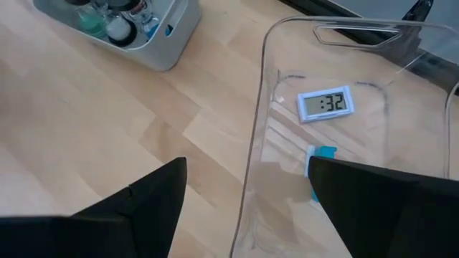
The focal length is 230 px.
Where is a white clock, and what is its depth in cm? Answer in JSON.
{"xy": [326, 104], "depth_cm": 28.9}
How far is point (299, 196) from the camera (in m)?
0.290
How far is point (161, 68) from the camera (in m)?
0.335
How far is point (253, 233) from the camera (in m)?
0.290
